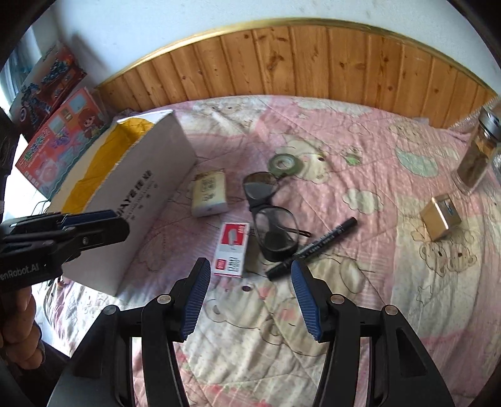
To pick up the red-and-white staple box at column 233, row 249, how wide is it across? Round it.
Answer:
About 0.04 meters.
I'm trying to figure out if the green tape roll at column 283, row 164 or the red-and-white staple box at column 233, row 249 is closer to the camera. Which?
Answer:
The red-and-white staple box.
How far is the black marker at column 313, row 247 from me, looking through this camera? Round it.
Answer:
About 0.22 meters.
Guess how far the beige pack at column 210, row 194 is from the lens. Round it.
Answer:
About 0.27 meters.
